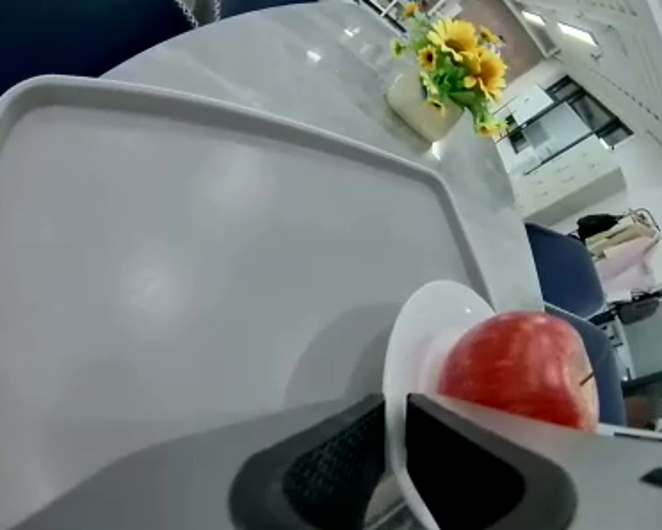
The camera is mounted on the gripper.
Which is farther out, the spot at pixel <577, 200> or the spot at pixel <303, 415>? The spot at pixel <577, 200>
The spot at pixel <166, 324> and the spot at pixel <351, 203>: which one is nearer to the camera? The spot at pixel <166, 324>
How far into the scene is the spot at pixel <479, 80>, counting from the camera (mm)? 276 millimeters
Where along the depth axis is the spot at pixel <178, 358>, counting from the camera (mm)? 114 millimeters
